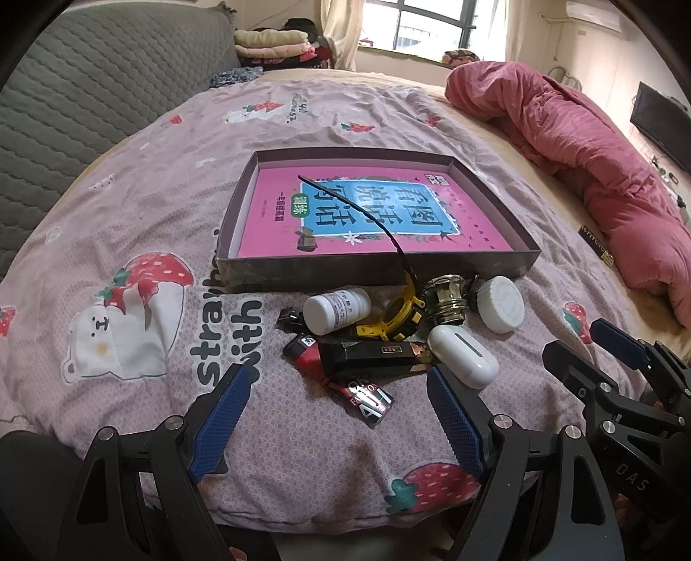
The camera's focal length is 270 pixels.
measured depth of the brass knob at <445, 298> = 8 inches
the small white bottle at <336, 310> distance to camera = 7 inches
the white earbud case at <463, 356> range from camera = 7 inches
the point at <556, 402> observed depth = 6 inches
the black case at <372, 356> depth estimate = 6 inches
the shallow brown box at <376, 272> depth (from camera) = 8 inches
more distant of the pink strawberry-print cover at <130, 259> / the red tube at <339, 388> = The pink strawberry-print cover
